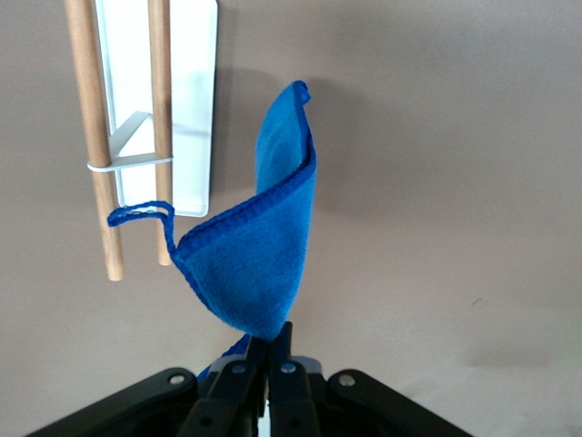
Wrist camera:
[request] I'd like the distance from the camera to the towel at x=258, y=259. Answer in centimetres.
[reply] 12.5 cm.
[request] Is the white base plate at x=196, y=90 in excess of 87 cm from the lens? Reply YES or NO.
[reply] NO.
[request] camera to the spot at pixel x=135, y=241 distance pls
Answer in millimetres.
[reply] 465 mm.
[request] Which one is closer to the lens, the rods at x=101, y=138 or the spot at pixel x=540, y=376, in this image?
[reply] The rods at x=101, y=138.
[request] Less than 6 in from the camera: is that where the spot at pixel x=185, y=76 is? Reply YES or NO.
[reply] NO.
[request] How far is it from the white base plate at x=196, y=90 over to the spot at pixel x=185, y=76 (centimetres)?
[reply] 1.7 cm.
